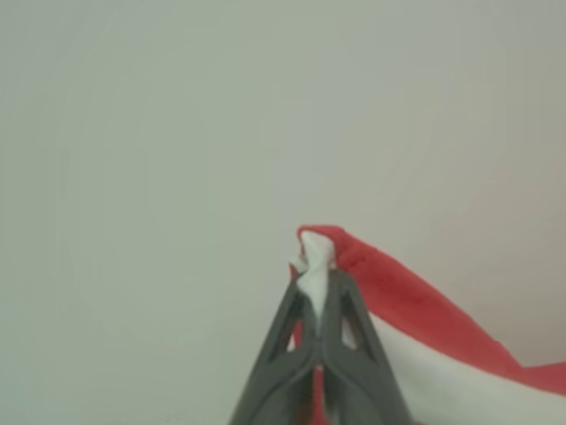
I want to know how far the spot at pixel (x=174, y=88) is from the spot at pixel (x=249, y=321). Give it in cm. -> 12.4
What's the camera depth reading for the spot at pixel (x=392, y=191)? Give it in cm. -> 26.1
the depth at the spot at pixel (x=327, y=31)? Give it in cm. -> 25.2
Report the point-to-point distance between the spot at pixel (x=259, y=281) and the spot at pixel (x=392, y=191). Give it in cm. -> 8.6
